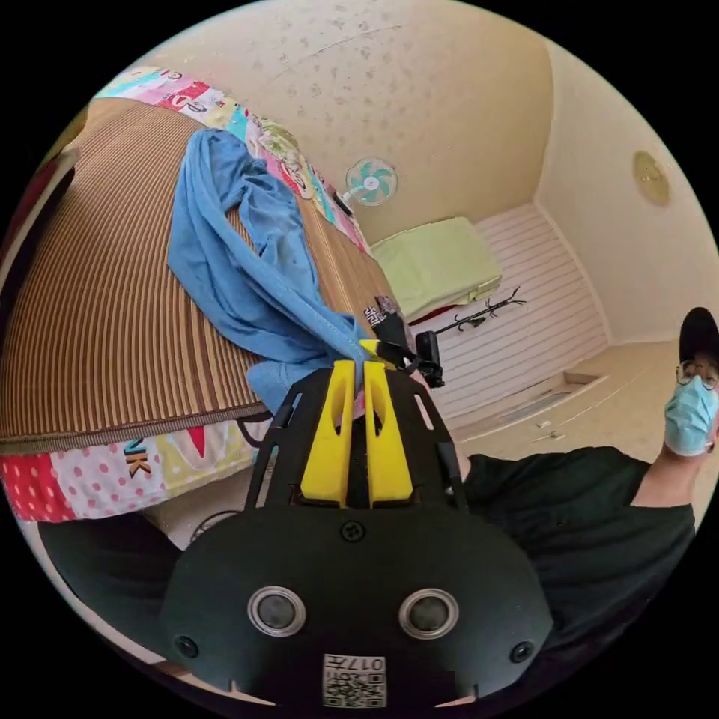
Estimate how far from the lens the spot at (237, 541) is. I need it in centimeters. 4.0
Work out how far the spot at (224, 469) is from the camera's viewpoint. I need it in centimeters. 21.5
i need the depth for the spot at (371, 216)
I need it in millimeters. 1784
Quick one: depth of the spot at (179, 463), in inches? 6.3
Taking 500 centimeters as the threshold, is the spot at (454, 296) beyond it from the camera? No
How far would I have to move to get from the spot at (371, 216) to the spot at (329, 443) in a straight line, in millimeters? 2272
